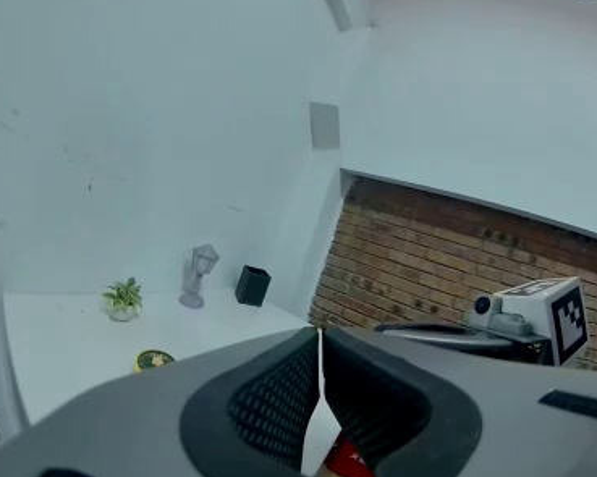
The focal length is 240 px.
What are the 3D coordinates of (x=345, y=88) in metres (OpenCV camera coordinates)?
(0.200, -0.656, 0.932)

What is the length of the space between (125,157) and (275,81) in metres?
0.585

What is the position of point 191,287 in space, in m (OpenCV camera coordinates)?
(-0.319, 0.149, 0.708)

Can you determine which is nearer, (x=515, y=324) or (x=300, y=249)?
(x=515, y=324)

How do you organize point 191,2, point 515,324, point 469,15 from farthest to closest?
point 469,15
point 191,2
point 515,324

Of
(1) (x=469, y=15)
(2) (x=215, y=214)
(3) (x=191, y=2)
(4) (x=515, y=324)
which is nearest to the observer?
(4) (x=515, y=324)

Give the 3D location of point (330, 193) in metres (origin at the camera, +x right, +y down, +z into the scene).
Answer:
(0.153, -0.215, 1.138)

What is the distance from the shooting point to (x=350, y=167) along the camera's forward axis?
109.9 cm

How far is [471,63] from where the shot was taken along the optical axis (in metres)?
0.861

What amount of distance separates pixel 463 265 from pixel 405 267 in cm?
27.0

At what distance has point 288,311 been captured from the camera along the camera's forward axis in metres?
1.149

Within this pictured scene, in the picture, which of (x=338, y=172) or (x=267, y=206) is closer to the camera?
(x=267, y=206)

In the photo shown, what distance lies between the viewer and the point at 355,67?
3.065ft

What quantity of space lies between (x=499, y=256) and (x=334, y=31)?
133.8 cm

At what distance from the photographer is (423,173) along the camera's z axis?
3.137 feet

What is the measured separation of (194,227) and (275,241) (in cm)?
45.5

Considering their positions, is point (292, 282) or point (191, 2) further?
point (292, 282)

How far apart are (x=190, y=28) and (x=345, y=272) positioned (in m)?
1.158

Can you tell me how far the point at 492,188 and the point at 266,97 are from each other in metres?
0.976

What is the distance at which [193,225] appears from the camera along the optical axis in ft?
2.358

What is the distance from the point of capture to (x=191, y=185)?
26.23 inches

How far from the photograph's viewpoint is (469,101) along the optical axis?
0.870m

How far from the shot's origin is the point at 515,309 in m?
0.169
